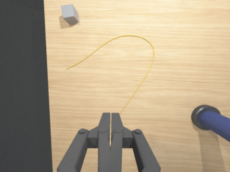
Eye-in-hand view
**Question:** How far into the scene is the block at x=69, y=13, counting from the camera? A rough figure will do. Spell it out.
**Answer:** Three hundred nine millimetres.

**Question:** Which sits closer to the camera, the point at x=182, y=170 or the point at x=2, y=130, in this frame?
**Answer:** The point at x=182, y=170.

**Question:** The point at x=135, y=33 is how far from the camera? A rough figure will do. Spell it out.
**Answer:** Three hundred forty-one millimetres.

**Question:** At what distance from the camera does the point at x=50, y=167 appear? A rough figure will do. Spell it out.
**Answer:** One thousand three hundred fifty-eight millimetres.

